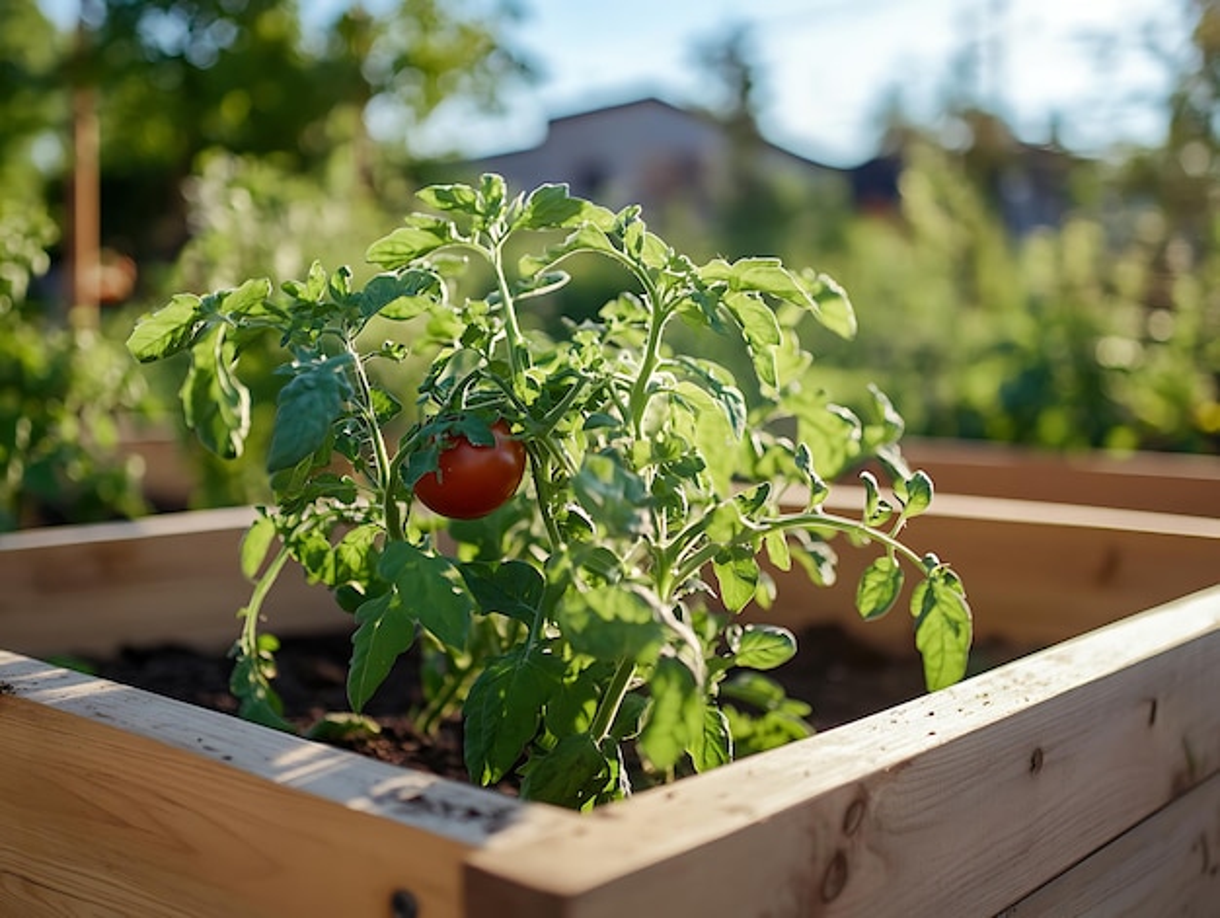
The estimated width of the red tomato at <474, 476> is 0.07 m.
